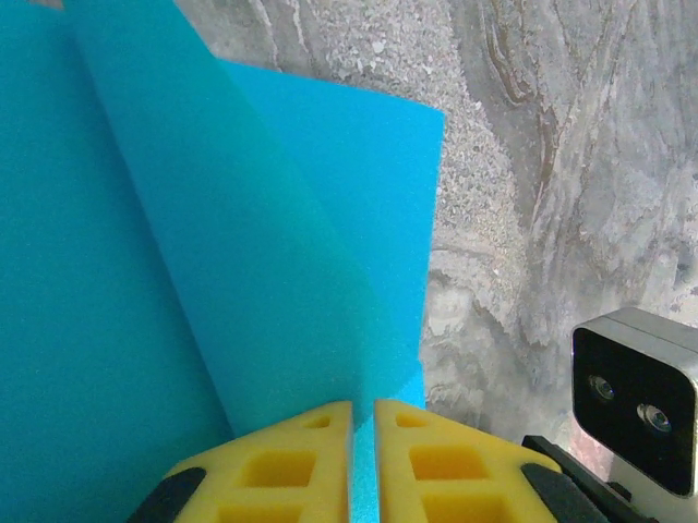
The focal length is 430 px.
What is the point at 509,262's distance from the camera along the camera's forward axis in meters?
0.162

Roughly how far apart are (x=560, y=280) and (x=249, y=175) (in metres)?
0.177

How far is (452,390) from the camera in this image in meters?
0.143

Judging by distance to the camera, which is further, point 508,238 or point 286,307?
point 508,238

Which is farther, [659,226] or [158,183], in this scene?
[659,226]

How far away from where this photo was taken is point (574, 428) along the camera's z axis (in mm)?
255

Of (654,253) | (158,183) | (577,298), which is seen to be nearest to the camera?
(158,183)

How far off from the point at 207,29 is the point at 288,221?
0.113ft

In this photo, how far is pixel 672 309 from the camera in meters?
0.473

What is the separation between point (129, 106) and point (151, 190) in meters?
0.012

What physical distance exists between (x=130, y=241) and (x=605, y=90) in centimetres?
23.8

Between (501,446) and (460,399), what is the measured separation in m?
0.084

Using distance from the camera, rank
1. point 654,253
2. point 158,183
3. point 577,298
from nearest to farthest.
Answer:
point 158,183
point 577,298
point 654,253

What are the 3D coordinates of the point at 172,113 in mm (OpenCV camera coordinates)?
(-28, -23, 65)

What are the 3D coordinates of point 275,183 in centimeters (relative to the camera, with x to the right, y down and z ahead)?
(-1.4, -1.4, 7.6)

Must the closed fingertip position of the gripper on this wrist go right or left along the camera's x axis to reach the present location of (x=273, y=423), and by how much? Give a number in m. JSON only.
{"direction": "left", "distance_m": 0.018}

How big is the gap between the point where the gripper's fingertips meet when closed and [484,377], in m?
0.083

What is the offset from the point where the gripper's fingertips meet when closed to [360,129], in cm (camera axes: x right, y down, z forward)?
(0.0, -6.5, 0.2)

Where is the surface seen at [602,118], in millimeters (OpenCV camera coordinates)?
(129, -75, 220)

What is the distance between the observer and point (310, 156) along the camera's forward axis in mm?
87

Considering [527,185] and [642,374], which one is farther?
[527,185]

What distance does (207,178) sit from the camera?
2.73 inches

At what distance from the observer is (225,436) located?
0.081 m

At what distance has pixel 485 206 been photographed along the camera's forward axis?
0.143 m

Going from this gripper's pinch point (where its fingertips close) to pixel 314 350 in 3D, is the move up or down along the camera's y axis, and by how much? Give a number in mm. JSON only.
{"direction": "up", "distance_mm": 17}

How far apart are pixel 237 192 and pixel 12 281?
0.110 feet

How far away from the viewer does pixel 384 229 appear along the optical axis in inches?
4.13
